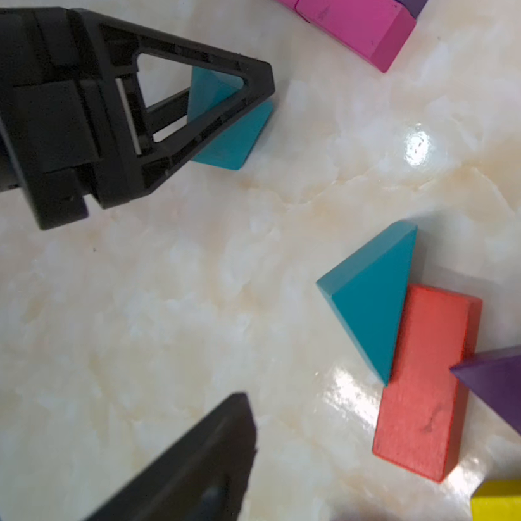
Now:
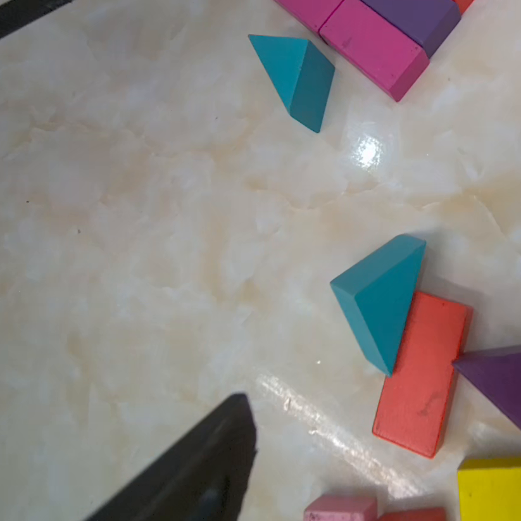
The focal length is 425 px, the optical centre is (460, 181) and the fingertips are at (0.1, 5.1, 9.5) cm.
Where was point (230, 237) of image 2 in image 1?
[227, 242]
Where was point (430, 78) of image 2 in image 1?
[418, 39]
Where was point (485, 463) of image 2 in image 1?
[504, 489]
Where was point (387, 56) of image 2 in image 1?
[366, 21]
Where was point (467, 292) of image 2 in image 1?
[474, 282]
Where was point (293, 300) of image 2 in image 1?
[290, 304]
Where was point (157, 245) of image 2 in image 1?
[161, 257]
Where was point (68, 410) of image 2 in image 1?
[92, 430]
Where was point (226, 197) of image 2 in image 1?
[221, 200]
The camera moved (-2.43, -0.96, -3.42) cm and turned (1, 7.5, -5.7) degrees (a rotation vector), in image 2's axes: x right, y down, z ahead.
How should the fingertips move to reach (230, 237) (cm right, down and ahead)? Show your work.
Match in image 1: (227, 242)
Lens distortion: small
Without the rotation = (227, 242) rotated by (-1, -7.5, 5.7) degrees = (142, 227)
Parallax in x = 142 - 230 = -88 px
Pixels from centre = 142 - 460 = -318 px
Depth = (focal length × move right - pixels from centre × move ahead) / parallax = (425 × (-2.43) - (-318) × (-3.42)) / (-88) = (-1032.75 - 1087.56) / (-88) = -2120.31 / (-88) = 24.1 cm
Right of the camera ≈ -13.0 cm
Down from the camera ≈ 3.0 cm
From the fingertips = (right, down, depth) - fingertips = (-13.0, 3.0, 24.1) - (0.1, 5.1, 9.5) = (-13.1, -2.1, 14.6) cm
Is that point where the fingertips would close? no
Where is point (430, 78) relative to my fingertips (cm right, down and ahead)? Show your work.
Match in image 1: (418, 39)
Lens distortion: small
Without the rotation = (418, 39) rotated by (-1, -7.5, 5.7) degrees = (376, 38)
Parallax in x = 376 - 430 = -54 px
Pixels from centre = 376 - 460 = -84 px
Depth = (focal length × move right - pixels from centre × move ahead) / parallax = (425 × (-2.43) - (-84) × (-3.42)) / (-54) = (-1032.75 - 287.28) / (-54) = -1320.03 / (-54) = 24.4 cm
Right of the camera ≈ -1.7 cm
Down from the camera ≈ -5.5 cm
From the fingertips = (right, down, depth) - fingertips = (-1.7, -5.5, 24.4) - (0.1, 5.1, 9.5) = (-1.8, -10.6, 14.9) cm
Is that point where the fingertips would close? no
